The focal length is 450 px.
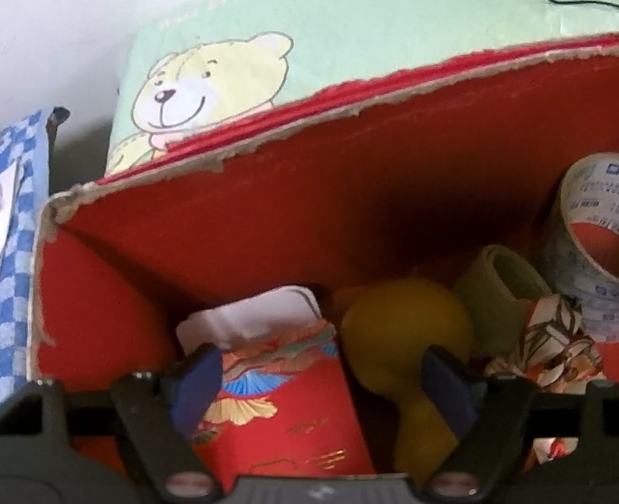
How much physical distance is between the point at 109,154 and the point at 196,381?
299mm

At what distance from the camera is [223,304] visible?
0.744 ft

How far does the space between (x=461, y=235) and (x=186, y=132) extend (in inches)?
8.95

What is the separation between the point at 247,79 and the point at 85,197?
0.258m

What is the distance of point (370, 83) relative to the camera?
0.466ft

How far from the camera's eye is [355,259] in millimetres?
221

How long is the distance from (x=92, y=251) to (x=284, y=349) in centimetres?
8.9

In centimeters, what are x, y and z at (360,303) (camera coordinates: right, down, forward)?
(2.1, 2.2, 19.0)

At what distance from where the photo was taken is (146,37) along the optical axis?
0.445 m

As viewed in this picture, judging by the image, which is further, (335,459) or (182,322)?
(182,322)

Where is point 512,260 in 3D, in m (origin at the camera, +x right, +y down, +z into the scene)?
(0.098, 0.004, 0.205)

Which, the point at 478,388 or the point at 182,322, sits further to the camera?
the point at 182,322

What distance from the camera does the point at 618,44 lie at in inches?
5.44

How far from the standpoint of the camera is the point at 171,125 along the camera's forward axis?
1.150 feet

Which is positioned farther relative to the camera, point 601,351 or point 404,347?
point 601,351

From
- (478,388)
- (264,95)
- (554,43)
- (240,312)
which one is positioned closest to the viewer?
(478,388)

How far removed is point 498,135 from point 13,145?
0.478m

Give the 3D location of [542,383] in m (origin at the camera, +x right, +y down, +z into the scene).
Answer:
(0.094, 0.054, 0.161)

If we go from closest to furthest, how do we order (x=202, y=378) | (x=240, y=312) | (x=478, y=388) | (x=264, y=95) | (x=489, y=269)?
(x=478, y=388) < (x=202, y=378) < (x=489, y=269) < (x=240, y=312) < (x=264, y=95)

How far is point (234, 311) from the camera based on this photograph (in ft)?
0.705

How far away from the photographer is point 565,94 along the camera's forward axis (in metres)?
0.154

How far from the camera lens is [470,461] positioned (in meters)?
0.063

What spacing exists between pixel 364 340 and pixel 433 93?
9.9 cm
